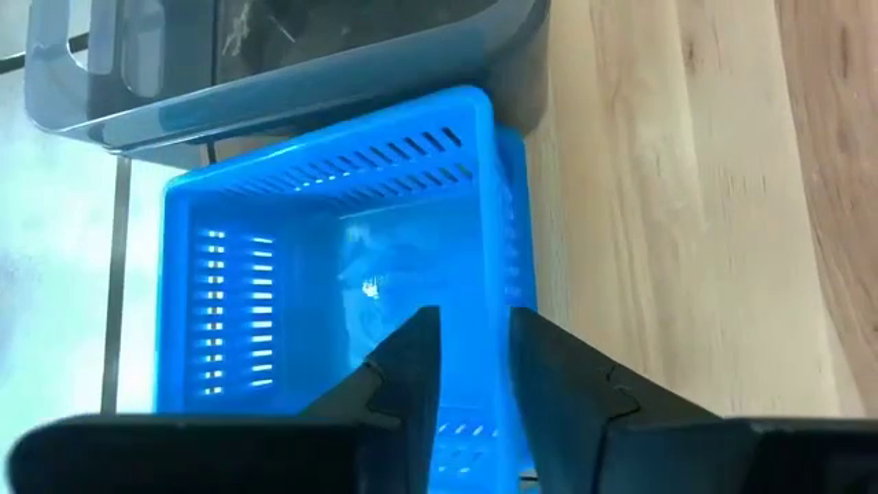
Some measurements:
In the direction the gripper is pointing, how far off is the top blue basket at x=329, y=261?
Answer: ~5.0 inches
how much do we shift the wrist sideways to center the fingers on the top blue basket at x=329, y=261
Answer: 2.8 inches left
